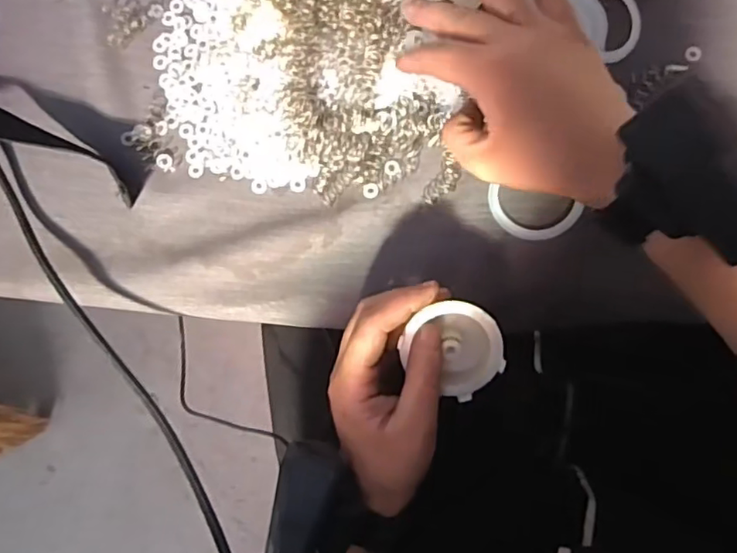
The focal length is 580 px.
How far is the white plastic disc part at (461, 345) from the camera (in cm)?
31.8
